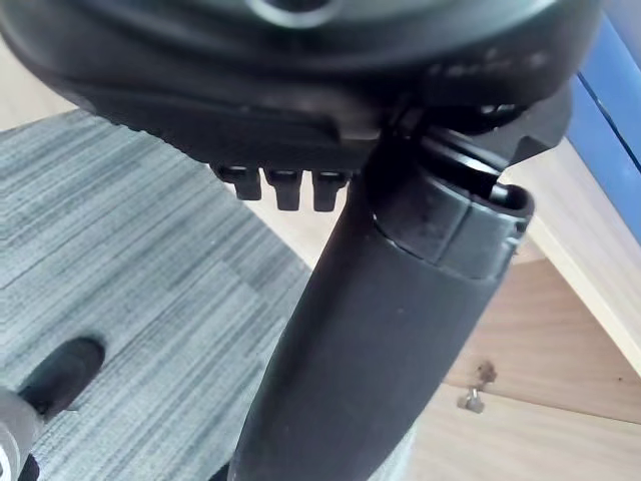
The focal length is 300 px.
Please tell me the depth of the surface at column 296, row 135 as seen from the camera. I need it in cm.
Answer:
approx. 6.2 centimetres
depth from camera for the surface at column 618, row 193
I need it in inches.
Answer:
approx. 12.5 inches
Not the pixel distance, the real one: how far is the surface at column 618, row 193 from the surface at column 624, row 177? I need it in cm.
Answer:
approx. 1.7 centimetres
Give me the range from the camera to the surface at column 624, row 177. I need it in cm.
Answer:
approx. 31.0 centimetres
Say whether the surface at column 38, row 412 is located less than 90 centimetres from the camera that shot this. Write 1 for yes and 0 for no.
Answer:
1
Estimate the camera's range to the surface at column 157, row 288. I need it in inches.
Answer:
approx. 20.8 inches
